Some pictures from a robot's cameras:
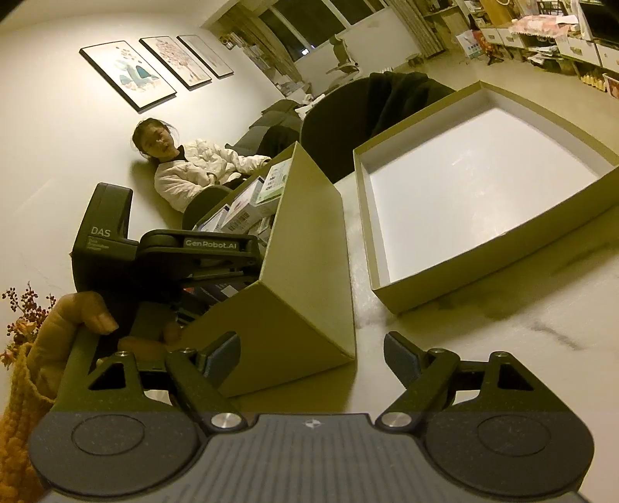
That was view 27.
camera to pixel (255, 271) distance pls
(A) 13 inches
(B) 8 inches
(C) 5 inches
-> B
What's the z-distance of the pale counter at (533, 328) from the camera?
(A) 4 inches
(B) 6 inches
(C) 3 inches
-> B
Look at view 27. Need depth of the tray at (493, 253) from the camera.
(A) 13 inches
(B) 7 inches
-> B
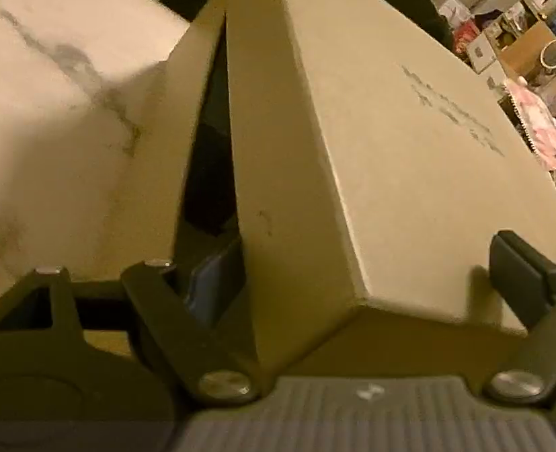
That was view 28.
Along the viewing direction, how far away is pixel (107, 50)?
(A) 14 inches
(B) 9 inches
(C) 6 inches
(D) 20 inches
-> A
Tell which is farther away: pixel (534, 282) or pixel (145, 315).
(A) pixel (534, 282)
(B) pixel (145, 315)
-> A
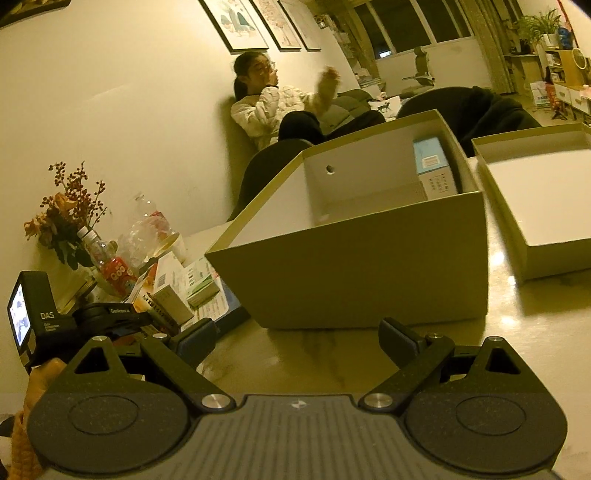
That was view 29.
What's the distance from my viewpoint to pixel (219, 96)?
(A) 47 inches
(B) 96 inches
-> A
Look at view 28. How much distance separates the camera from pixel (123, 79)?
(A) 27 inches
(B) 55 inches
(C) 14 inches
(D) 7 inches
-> C
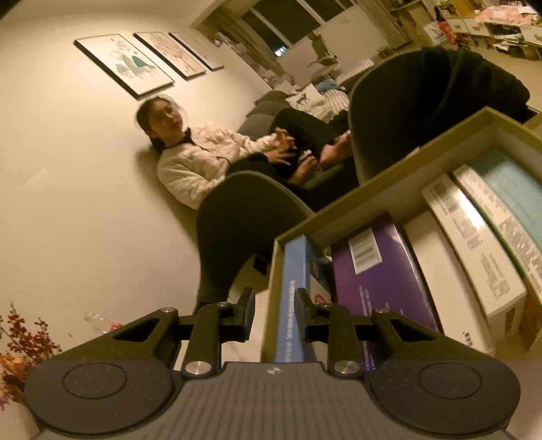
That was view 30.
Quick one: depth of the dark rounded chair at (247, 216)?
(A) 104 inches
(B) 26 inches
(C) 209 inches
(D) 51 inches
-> B
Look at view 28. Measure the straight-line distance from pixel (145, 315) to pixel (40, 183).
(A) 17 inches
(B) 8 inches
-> B
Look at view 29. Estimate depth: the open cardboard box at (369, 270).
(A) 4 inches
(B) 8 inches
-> B
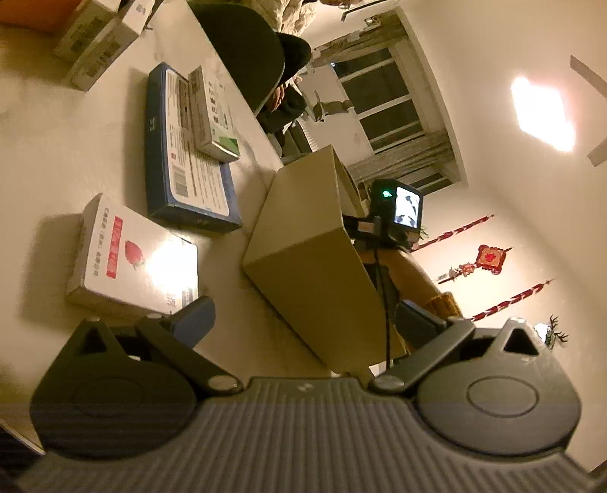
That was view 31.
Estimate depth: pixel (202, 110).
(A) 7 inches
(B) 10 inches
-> B
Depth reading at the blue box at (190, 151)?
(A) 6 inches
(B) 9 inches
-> B
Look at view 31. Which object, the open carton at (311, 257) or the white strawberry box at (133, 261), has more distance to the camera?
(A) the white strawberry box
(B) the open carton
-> B
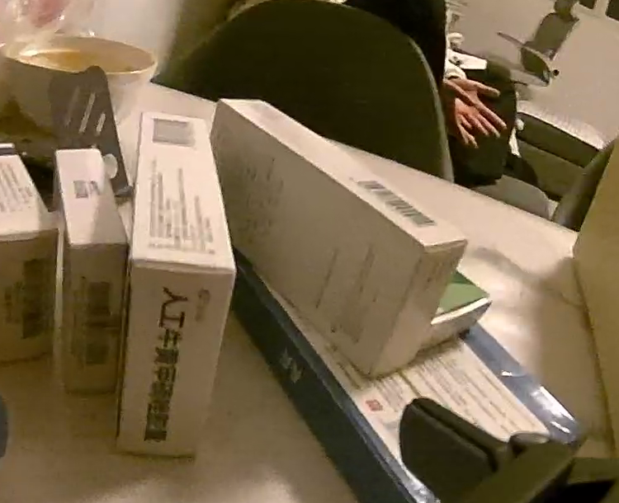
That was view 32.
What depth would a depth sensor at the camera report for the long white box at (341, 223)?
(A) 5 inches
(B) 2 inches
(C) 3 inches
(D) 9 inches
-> D
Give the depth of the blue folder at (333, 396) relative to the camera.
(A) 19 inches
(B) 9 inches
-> B
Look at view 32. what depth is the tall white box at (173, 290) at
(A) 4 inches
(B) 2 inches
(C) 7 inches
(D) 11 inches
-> C
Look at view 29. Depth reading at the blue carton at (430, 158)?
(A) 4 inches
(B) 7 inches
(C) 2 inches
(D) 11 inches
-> D
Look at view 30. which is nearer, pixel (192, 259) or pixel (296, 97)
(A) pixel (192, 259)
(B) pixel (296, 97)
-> A
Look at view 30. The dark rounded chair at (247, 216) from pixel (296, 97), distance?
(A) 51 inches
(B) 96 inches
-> B
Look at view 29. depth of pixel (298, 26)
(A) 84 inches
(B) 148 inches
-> A
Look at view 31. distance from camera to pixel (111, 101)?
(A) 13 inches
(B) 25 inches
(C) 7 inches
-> C
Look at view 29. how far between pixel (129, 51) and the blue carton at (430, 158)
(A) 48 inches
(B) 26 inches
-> A
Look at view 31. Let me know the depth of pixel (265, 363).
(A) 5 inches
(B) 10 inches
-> B
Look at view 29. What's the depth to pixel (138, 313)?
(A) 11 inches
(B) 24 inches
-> A
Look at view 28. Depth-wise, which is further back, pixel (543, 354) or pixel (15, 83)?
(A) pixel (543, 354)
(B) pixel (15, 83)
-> B
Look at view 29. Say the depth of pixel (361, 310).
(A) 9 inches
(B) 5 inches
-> A
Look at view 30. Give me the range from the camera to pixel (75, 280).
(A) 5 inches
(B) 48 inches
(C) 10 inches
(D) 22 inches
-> D
